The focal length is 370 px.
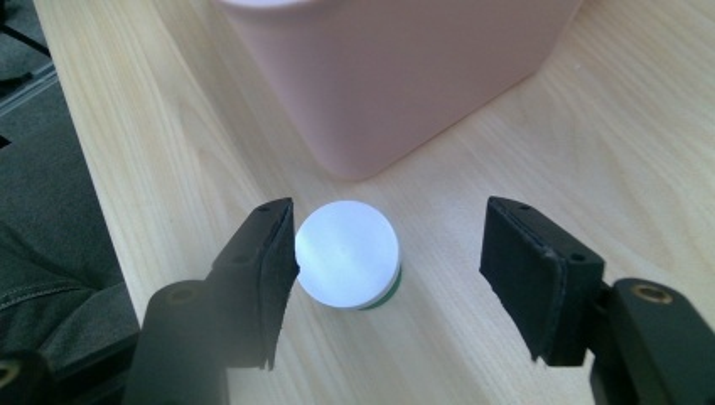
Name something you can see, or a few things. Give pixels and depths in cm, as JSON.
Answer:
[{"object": "jar", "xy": [349, 252], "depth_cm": 13.6}, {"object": "box wall", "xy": [397, 76], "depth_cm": 12.9}]

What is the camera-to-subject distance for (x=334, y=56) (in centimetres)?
10.3

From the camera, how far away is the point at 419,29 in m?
0.113

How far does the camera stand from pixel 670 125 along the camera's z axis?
18.7cm

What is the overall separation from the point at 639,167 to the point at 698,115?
0.139ft

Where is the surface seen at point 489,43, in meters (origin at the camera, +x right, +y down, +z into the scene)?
(0.053, -0.064, 0.146)

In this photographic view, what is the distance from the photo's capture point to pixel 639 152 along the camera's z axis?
18.5 cm

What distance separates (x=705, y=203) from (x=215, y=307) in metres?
0.221

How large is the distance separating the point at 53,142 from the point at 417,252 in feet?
1.154

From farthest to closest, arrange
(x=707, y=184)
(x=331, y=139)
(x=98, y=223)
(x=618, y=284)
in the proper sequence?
(x=98, y=223) > (x=707, y=184) > (x=331, y=139) > (x=618, y=284)

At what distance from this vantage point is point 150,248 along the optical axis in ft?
0.689

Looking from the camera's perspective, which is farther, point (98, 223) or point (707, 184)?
point (98, 223)

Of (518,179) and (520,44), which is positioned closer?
(520,44)

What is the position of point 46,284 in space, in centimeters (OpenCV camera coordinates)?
(-25.7, 6.8, 30.2)

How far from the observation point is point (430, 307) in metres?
0.178

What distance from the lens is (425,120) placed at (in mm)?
175

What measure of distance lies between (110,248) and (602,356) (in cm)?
37.7

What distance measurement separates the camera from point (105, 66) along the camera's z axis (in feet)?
0.851
